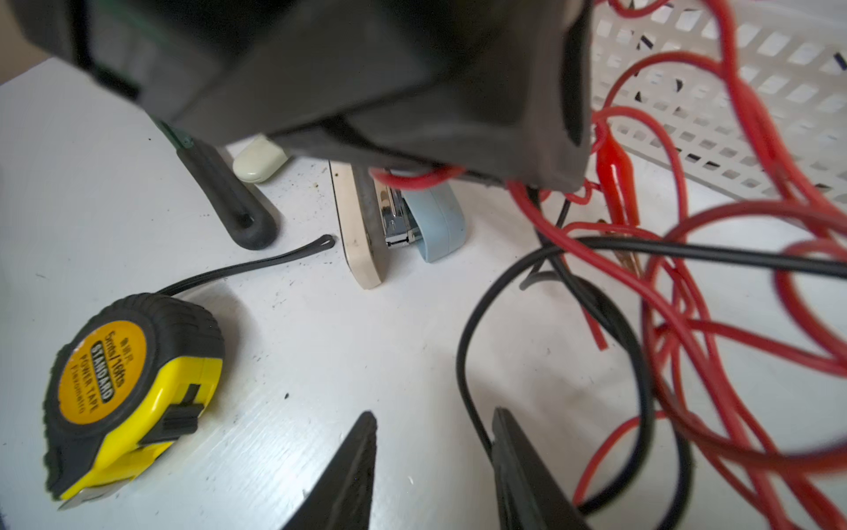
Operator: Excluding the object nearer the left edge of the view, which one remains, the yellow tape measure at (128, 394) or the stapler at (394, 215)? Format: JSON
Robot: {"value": "the stapler"}
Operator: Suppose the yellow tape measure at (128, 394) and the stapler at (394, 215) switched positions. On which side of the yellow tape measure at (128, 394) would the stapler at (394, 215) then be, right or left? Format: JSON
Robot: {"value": "left"}
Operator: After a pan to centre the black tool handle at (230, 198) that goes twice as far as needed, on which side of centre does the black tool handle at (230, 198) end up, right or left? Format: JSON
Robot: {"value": "right"}
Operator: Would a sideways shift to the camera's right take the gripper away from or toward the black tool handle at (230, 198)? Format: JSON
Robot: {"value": "away from"}
